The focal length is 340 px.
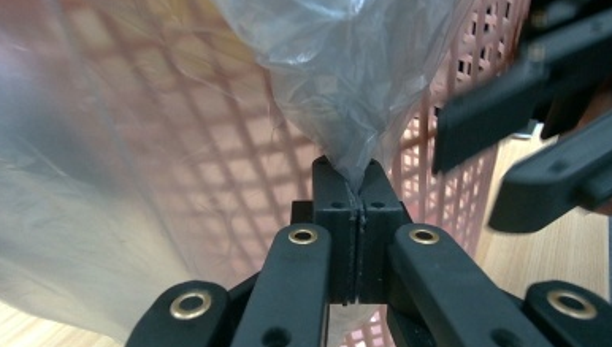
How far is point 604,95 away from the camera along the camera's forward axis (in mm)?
128

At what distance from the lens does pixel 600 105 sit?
12.9 centimetres

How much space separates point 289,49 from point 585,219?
1.115 ft

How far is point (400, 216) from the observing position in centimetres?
8.2

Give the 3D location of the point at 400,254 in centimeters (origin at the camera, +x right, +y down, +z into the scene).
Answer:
(1.9, 1.7, 7.0)

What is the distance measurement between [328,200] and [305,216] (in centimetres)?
1.3

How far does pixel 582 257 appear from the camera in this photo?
26.6cm

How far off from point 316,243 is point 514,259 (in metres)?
0.28

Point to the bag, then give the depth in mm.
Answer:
[336,67], 90 mm

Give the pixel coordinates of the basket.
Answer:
(449,179)

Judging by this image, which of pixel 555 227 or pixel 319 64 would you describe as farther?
pixel 555 227

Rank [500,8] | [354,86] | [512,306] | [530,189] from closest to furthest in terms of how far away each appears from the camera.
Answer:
[512,306]
[530,189]
[354,86]
[500,8]

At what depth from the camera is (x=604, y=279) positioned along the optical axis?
9.68 inches

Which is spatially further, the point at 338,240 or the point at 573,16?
the point at 573,16

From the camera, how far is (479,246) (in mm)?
300

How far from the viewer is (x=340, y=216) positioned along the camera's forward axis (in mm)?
80

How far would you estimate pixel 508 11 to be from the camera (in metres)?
0.12

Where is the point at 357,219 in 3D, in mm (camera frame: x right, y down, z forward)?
(12, 11, 82)

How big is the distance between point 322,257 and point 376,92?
51 millimetres
